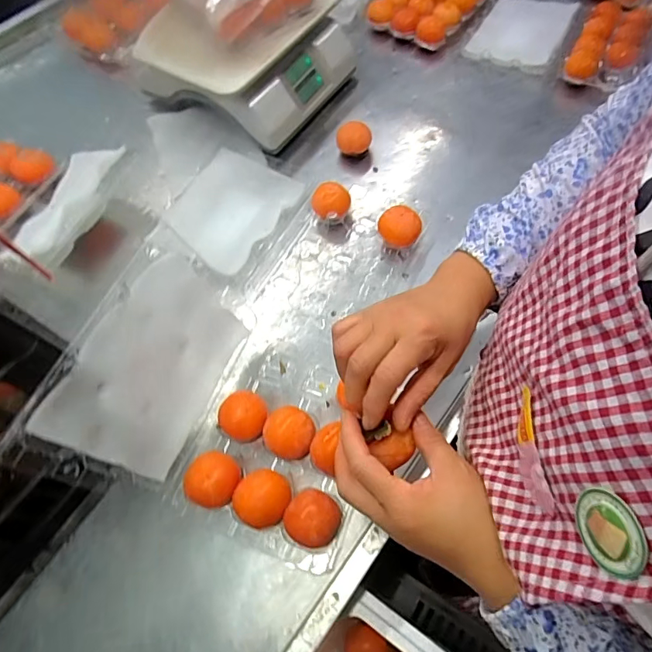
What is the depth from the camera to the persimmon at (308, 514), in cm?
44.9
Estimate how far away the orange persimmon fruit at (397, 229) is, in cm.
61.1
